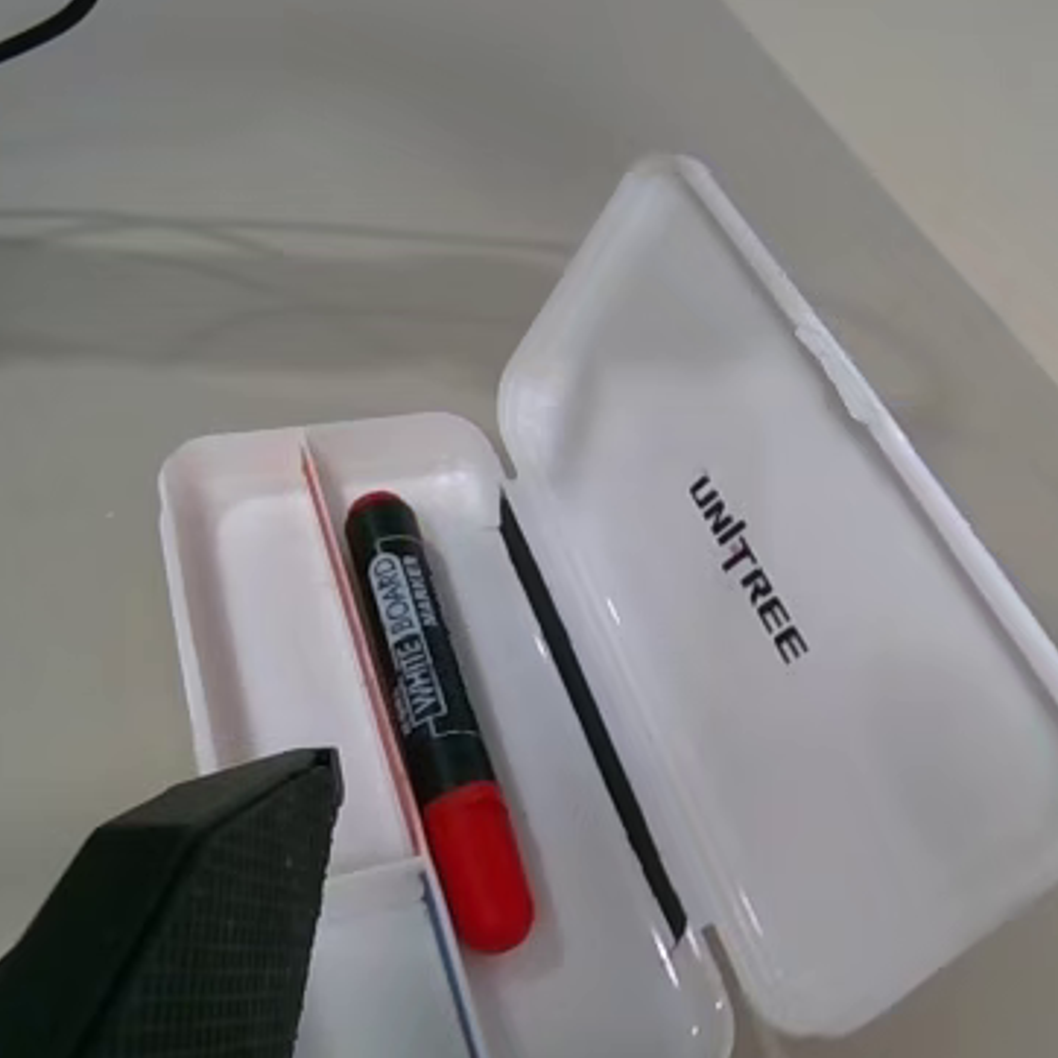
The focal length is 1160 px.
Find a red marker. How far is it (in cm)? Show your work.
Location: (445, 761)
Endpoints: (399, 732), (472, 712)
Size in pixels = sqrt((472 - 399)^2 + (732 - 712)^2) = 76 px
Physical size ≈ 1.6 cm
Distance from the camera = focal length * physical size / size in pixels = 1160 * 1.6 / 76 = 24.4 cm
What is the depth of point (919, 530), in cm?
20.6
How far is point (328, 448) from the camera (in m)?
0.314
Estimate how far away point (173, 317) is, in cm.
35.6
